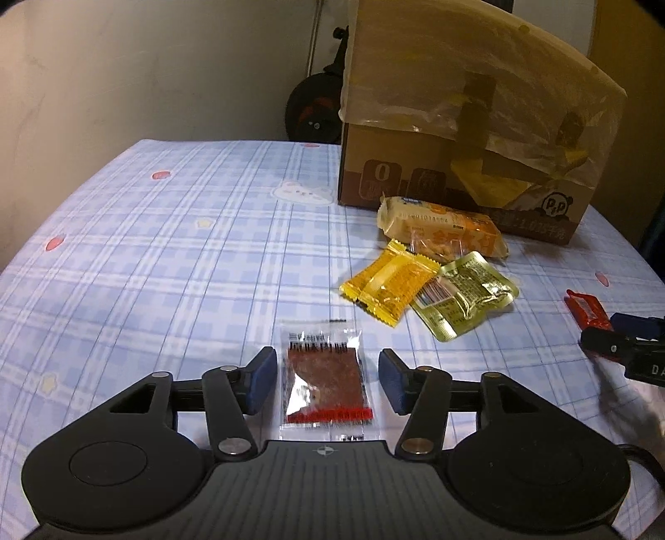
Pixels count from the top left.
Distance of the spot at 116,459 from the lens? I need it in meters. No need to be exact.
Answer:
It's roughly 0.05 m from the lens.
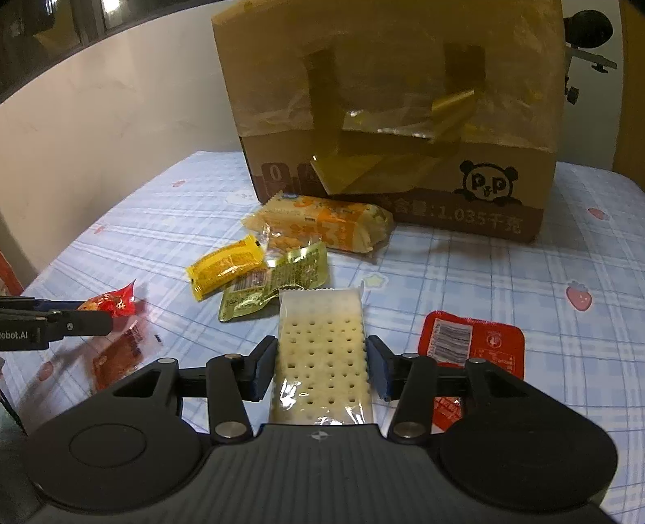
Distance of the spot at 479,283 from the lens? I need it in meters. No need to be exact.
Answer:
It's roughly 0.20 m from the lens.
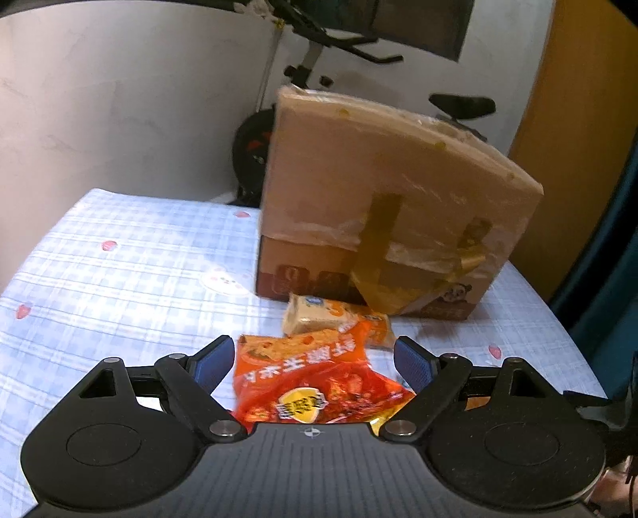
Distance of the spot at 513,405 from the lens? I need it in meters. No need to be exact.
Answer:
It's roughly 0.06 m from the lens.
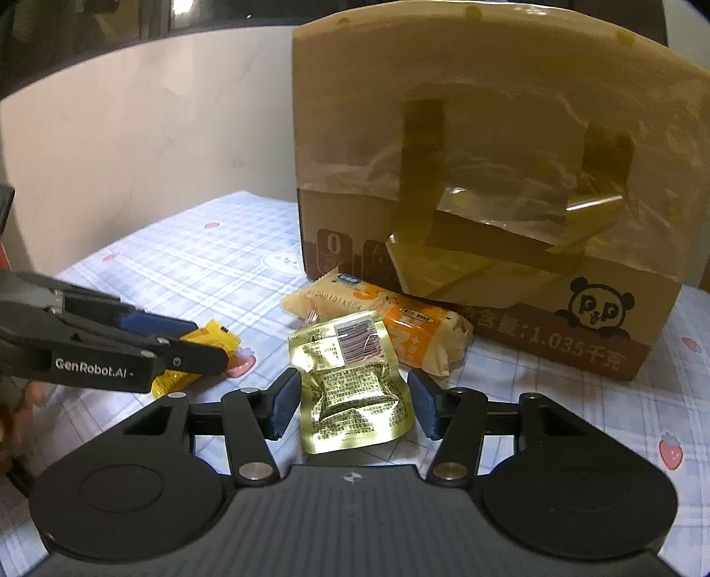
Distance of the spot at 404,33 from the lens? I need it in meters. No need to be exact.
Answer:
It's roughly 0.15 m from the lens.
